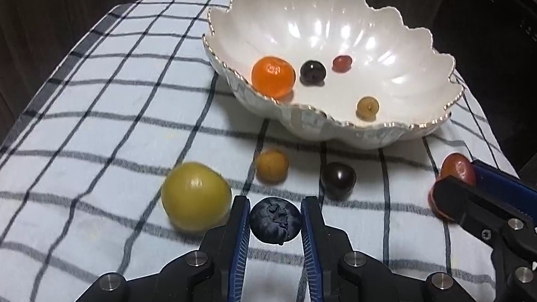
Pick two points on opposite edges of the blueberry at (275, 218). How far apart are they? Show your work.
Actual span ≈ 2.0 cm
Edges: (273, 244), (278, 197)
Apparent span = sqrt((278 - 273)^2 + (244 - 197)^2) = 47 px
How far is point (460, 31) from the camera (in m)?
0.681
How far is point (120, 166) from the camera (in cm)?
22.0
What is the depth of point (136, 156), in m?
0.230
